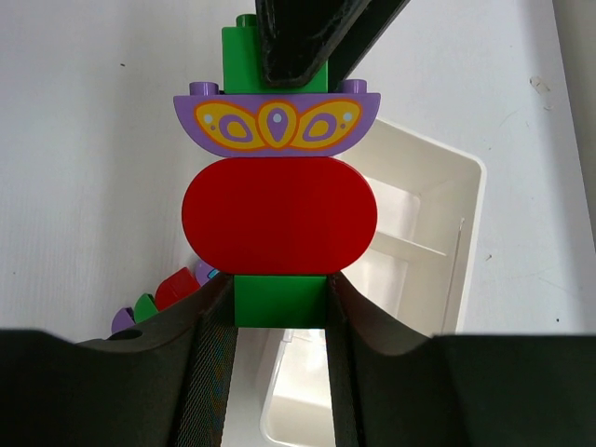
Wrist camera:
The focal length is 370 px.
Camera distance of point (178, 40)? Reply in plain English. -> Point (178, 40) sits about 381 mm away.
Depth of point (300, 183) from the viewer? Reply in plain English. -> About 114 mm from the camera.
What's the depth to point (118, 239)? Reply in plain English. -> The camera is 332 mm from point (118, 239).
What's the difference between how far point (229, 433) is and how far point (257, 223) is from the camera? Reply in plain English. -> Close to 208 mm.
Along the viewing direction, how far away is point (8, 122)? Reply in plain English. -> I'd estimate 327 mm.
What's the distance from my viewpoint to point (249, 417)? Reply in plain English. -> I'd say 331 mm.
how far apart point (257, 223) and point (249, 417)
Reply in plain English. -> ~278 mm
